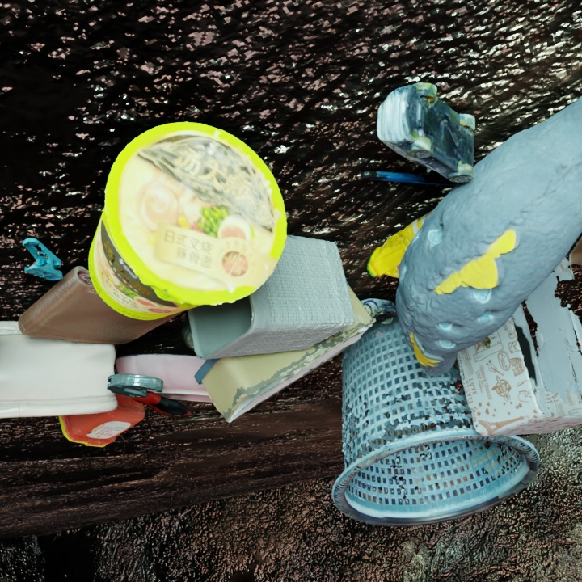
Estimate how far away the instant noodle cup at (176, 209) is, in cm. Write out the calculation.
Edge pixels: (92, 239), (287, 237)
True span across the view ≈ 12.6 cm
Apparent span = √((287 - 92)² + (239 - 237)²) = 195 px
Focal length ≈ 740 px
Depth = focal length × true span / apparent span = 740 × 12.6 / 195 = 47.8 cm
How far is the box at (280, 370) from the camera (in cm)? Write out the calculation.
Edge pixels: (213, 404), (369, 305)
True span across the view ≈ 17.9 cm
Apparent span = √((369 - 213)² + (404 - 305)²) = 185 px
Depth = focal length × true span / apparent span = 740 × 17.9 / 185 = 71.6 cm
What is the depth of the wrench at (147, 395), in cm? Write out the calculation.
Edge pixels: (108, 378), (188, 409)
True span across the view ≈ 9.1 cm
Apparent span = √((188 - 108)² + (409 - 378)²) = 86 px
Depth = focal length × true span / apparent span = 740 × 9.1 / 86 = 78.3 cm
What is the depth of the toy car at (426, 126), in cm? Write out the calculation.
Edge pixels: (378, 109), (474, 158)
True span across the view ≈ 6.7 cm
Apparent span = √((474 - 378)² + (158 - 109)²) = 108 px
Depth = focal length × true span / apparent span = 740 × 6.7 / 108 = 45.9 cm
